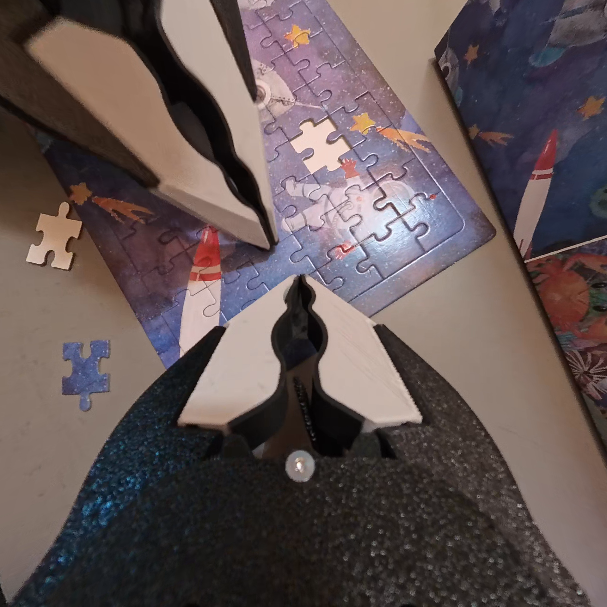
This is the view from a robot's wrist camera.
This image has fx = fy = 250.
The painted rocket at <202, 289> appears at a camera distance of 6.2 in.
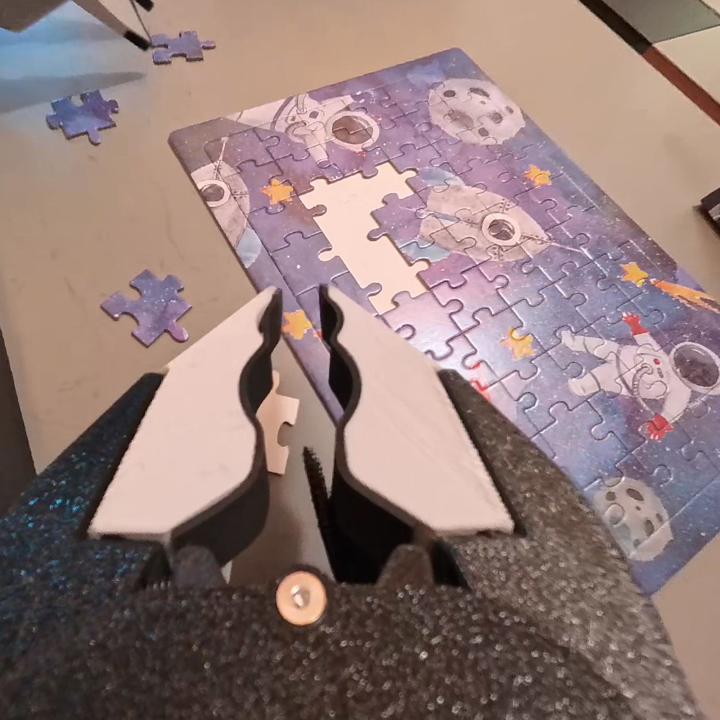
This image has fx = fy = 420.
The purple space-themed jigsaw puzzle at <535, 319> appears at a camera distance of 8.7 in.
